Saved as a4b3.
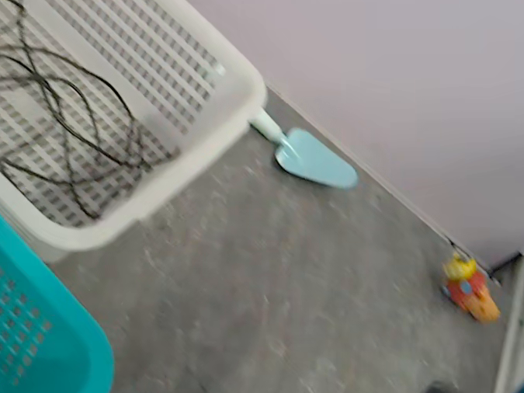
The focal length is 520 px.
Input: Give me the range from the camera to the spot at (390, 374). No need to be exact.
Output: 20 inches
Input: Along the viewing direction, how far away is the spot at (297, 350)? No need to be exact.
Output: 19 inches
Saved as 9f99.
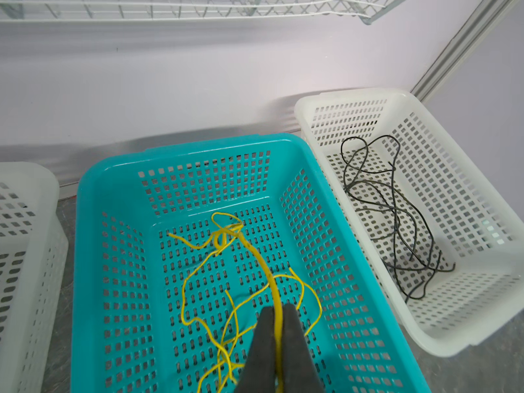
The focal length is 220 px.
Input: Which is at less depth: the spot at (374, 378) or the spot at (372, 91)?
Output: the spot at (374, 378)
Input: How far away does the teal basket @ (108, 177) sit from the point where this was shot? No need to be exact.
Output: 10 inches
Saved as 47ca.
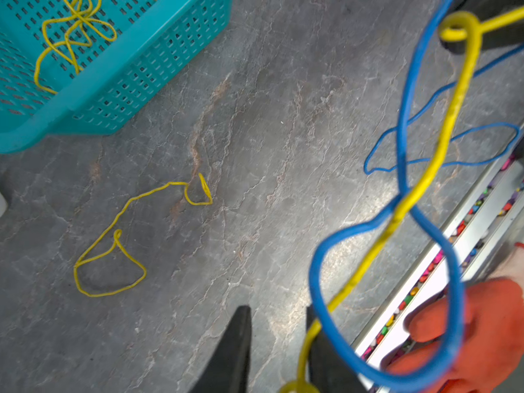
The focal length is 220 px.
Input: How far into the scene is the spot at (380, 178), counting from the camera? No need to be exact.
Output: 10 inches
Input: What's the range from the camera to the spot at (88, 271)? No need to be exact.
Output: 10 inches
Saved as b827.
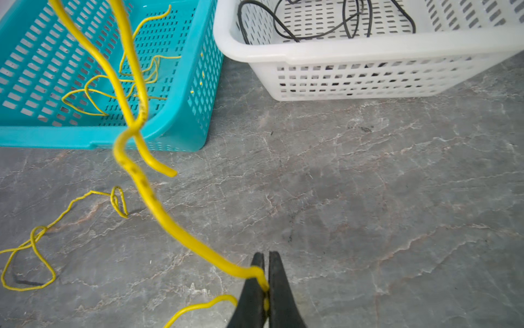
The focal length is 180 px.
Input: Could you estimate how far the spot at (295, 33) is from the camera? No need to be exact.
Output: 11 inches
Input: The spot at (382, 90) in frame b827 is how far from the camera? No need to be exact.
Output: 8 inches
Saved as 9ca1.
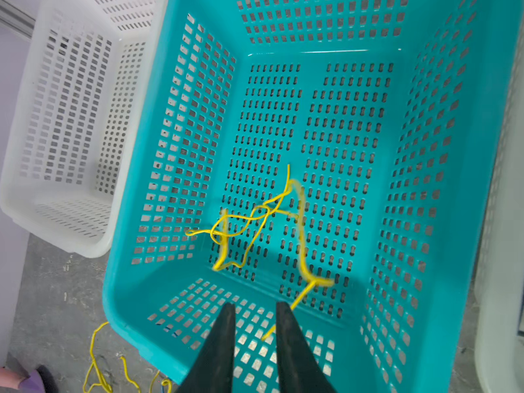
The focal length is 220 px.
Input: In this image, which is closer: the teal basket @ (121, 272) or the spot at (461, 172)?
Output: the spot at (461, 172)
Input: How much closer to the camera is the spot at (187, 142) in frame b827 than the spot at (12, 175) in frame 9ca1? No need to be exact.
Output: 5 inches
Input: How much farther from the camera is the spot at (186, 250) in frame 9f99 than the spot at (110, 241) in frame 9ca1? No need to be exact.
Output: 4 inches
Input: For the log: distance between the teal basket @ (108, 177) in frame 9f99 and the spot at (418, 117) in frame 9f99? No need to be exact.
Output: 19 inches
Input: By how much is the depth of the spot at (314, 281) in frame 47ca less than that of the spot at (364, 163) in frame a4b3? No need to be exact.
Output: 26 inches
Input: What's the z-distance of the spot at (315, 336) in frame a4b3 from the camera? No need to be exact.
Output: 19 inches
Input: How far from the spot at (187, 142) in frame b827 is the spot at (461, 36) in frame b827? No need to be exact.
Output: 9 inches
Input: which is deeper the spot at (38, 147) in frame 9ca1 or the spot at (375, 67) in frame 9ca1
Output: the spot at (38, 147) in frame 9ca1
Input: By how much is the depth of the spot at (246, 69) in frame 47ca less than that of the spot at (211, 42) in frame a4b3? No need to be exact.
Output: 9 inches
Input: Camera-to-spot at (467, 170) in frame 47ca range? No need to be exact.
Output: 10 inches
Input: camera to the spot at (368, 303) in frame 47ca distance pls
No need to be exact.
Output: 10 inches
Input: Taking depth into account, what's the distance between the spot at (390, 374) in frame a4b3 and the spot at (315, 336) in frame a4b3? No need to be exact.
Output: 3 inches
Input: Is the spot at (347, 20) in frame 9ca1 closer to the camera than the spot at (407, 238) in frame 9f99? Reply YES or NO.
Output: YES
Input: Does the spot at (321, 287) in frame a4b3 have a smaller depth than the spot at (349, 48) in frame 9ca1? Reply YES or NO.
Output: NO
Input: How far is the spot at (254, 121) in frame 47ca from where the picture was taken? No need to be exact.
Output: 10 inches
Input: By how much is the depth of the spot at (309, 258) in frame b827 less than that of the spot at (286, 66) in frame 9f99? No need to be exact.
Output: 7 inches
